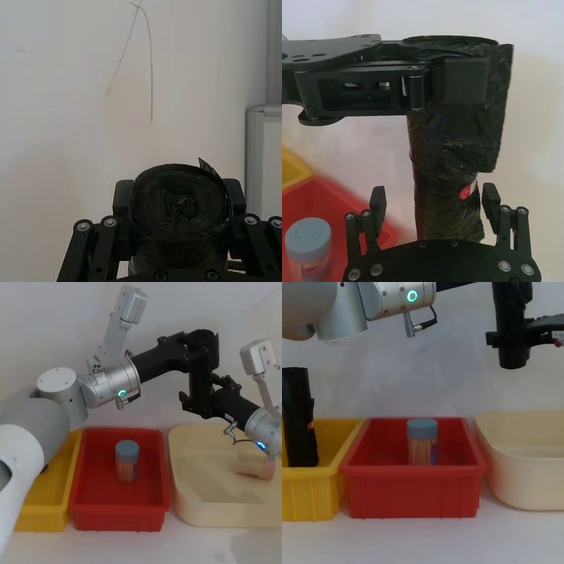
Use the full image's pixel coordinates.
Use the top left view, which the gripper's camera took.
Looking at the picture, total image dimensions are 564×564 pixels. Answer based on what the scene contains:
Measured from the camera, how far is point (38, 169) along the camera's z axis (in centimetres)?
22.6

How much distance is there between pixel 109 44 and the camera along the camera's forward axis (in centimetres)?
27.6

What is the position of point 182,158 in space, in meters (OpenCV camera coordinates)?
(0.051, 0.021, 0.439)

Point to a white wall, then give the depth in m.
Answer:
(13,119), 0.203 m

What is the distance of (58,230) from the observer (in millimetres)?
253

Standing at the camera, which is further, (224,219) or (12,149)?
(12,149)

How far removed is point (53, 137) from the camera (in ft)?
0.767

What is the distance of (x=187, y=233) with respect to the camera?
0.147 metres

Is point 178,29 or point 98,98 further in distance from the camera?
point 178,29

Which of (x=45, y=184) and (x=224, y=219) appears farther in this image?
(x=45, y=184)

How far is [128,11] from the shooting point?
295mm

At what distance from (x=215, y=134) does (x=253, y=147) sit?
0.212 metres

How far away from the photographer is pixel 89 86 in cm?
25.9

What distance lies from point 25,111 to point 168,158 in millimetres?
216

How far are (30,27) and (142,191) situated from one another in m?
0.115

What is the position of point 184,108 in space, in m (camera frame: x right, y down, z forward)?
(0.053, -0.038, 0.430)

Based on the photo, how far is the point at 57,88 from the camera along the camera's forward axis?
0.757ft

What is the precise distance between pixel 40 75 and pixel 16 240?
0.325 ft
